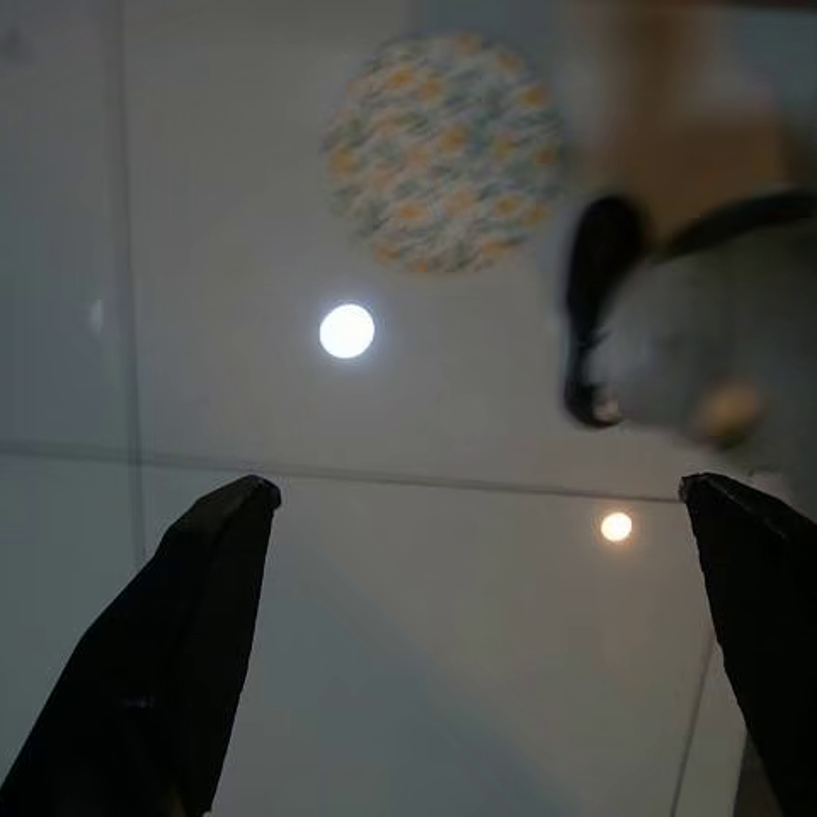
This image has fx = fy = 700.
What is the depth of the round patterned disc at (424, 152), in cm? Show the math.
Physical size ≈ 20.0 cm
Edges: (325, 152), (560, 152)
Size in pixels = 560 − 325 = 235 px
Distance from the camera = focal length × physical size / size in pixels = 700 × 20.0 / 235 = 59.6 cm
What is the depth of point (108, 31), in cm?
58.0
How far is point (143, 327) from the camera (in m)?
0.643
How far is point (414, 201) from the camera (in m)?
0.602
